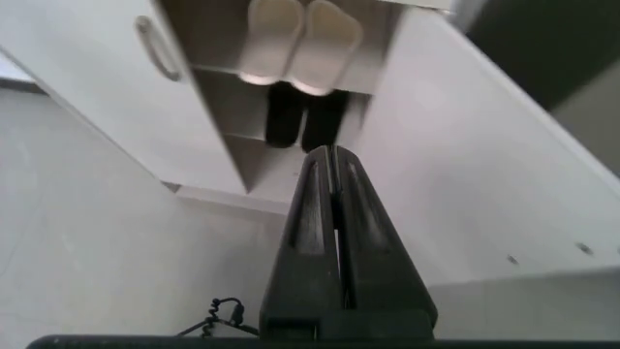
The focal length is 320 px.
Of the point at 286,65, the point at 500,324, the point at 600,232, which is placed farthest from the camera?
the point at 500,324

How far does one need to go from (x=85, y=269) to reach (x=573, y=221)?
1.340 metres

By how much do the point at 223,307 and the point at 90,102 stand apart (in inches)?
31.04

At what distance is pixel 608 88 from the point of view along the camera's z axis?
358mm

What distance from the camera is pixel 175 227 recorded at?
1.132m

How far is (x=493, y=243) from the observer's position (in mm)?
397

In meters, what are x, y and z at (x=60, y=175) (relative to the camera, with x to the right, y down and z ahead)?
(-0.950, 0.014, 1.202)

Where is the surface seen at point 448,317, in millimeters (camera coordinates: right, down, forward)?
(472, 488, 1050)

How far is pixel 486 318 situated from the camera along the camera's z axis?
1.049 metres

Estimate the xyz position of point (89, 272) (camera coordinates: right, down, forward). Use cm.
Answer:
(-76.4, 35.2, 109.4)

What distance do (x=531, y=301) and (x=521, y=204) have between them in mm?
1004

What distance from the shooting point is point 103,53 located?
1.324 ft

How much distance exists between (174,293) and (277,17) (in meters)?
0.939

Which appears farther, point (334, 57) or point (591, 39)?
point (334, 57)

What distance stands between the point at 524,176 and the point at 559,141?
5.6 cm

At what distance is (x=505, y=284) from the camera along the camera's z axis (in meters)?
1.081

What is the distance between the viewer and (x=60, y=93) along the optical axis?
495 mm

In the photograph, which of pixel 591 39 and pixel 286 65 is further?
pixel 286 65

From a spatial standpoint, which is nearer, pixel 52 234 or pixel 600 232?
pixel 600 232

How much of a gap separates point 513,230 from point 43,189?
149.7 cm

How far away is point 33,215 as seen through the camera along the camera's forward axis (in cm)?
115.7

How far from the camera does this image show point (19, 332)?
104.7 cm

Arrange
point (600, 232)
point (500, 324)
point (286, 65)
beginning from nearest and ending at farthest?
point (600, 232), point (286, 65), point (500, 324)
